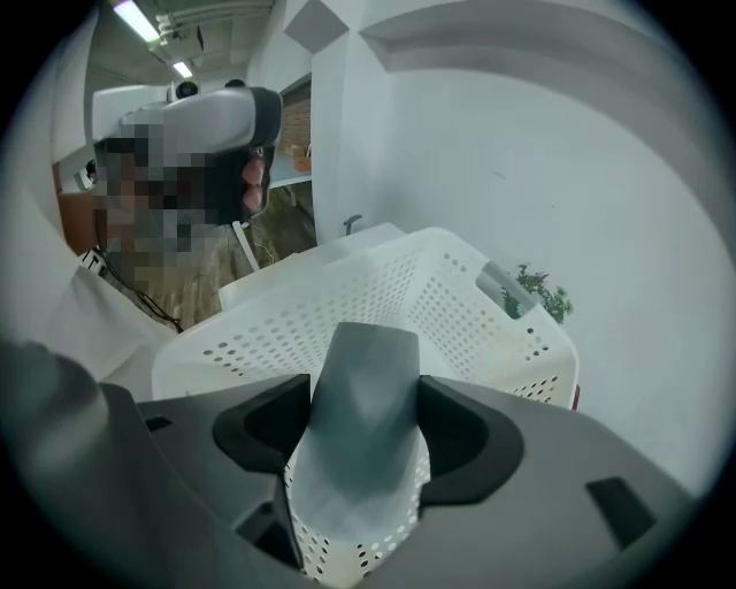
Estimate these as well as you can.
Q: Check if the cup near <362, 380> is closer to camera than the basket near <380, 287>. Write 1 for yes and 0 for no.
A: 1
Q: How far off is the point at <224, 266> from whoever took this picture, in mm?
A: About 1611 mm
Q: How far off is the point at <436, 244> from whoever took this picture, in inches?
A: About 9.5 in
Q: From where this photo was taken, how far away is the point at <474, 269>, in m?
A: About 0.216 m
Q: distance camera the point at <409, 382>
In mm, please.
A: About 78 mm
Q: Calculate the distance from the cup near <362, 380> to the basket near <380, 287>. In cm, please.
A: About 17.2 cm
